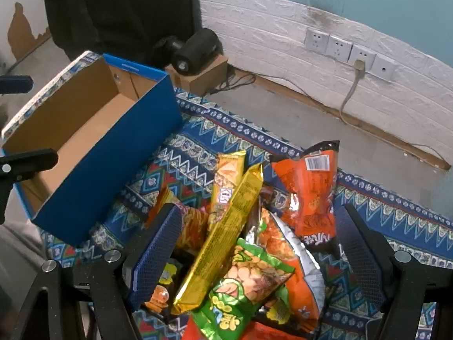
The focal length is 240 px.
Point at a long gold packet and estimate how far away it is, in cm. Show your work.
Pixel: (227, 233)
Edge pixels: (209, 234), (233, 247)
Size in pixels = √((233 − 209)² + (247 − 234)²) = 27 px
Actual size ≈ 3.2 cm
Depth = focal length × actual size ÷ size in pixels = 240 × 3.2 ÷ 27 = 28.4 cm
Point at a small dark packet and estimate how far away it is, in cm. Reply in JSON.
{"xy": [160, 296], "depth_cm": 23.7}
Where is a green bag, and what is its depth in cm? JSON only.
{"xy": [242, 288], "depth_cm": 22.1}
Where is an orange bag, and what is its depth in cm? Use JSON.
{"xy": [309, 194], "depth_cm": 28.9}
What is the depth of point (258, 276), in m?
0.228
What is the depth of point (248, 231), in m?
0.296
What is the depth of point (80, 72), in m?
0.386
